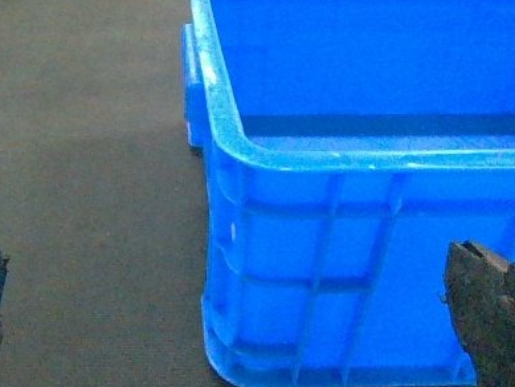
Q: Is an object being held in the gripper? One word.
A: No
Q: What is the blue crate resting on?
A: A dark grey-brown surface
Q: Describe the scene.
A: A bright blue plastic crate with a ribbed outer wall and a rounded rim fills the right side of the view, partly cut off by the frame. It rests on a plain, dark grey-brown surface that is bare on the left. Dark parts that look like gripper fingers show at the left and right edges.
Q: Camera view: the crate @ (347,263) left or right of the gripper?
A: right
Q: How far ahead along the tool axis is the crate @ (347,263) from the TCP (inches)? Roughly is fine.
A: about 5in
